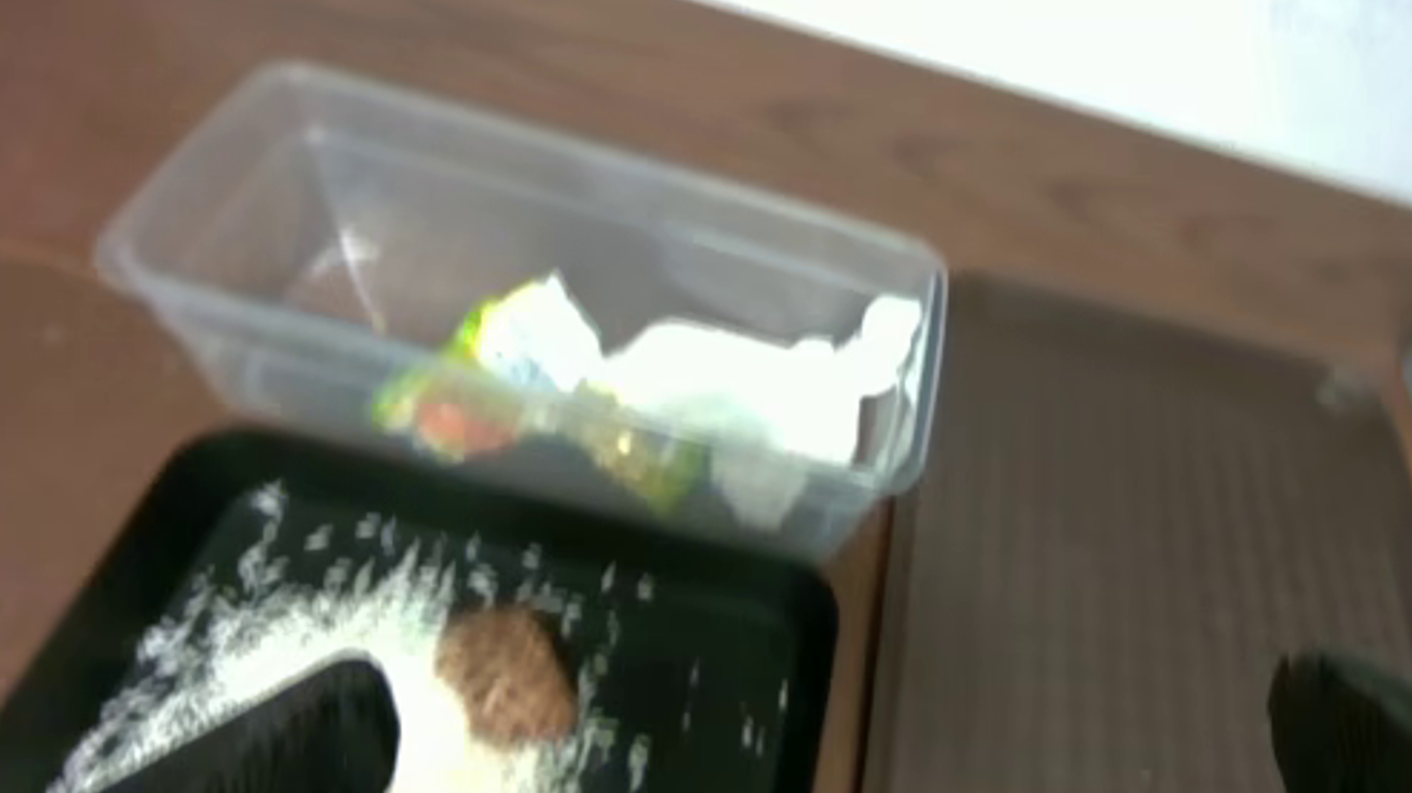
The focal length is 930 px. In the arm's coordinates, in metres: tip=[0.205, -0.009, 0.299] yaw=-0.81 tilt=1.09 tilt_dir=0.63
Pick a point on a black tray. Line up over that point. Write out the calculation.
Black tray: at (737, 616)
Going straight down, the gripper lands: below the image
Error right in the image ≈ 0.029 m
Error up in the image ≈ 0.119 m
Image right, in the arm's axes = (cos(yaw), sin(yaw)) = (cos(-0.81), sin(-0.81)) = (0.689, -0.724)
Image up, in the arm's axes = (-sin(yaw), cos(yaw)) = (0.724, 0.689)
Move = error right × image right + error up × image up = 0.029 × (0.689, -0.724) + 0.119 × (0.724, 0.689) = (0.106, 0.061) m
New position = tip + move = (0.205, -0.009) + (0.106, 0.061) = (0.311, 0.052) m
Length of the move = √(0.106² + 0.061²) = 0.122 m
Lined up already (within 0.02 m)? 0.122 ≥ 0.02, so no
